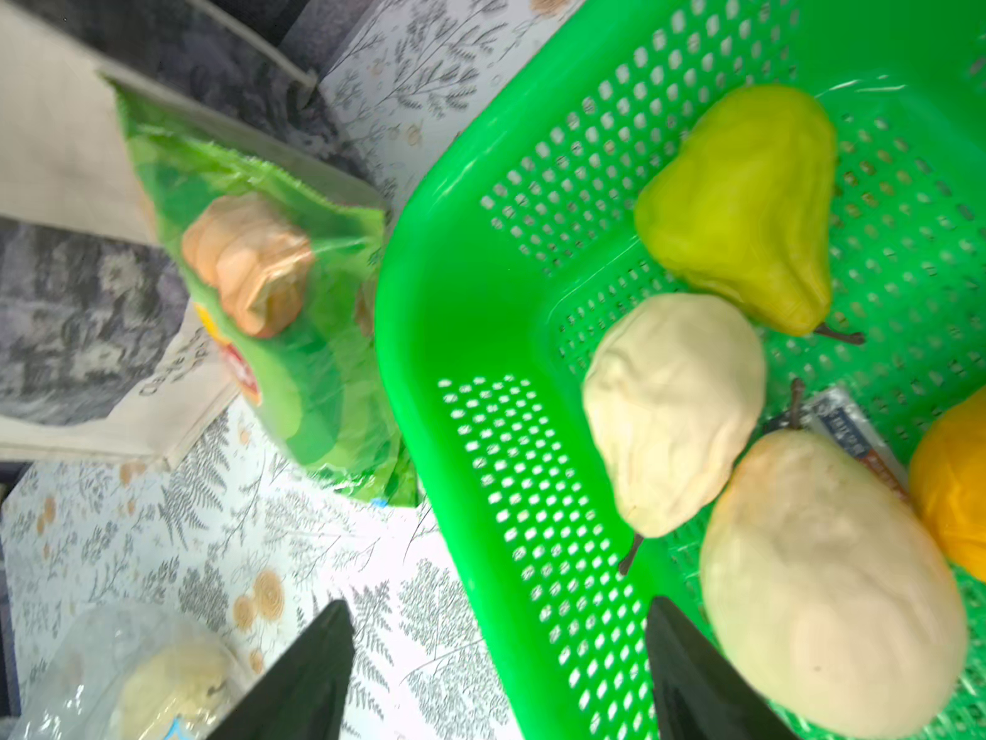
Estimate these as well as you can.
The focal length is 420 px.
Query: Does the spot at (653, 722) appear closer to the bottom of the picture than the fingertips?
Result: Yes
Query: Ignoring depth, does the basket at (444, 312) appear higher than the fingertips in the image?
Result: Yes
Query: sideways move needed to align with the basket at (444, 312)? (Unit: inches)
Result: Left 0.9 in
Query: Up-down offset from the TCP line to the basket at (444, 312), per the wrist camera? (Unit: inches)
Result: Up 1.0 in
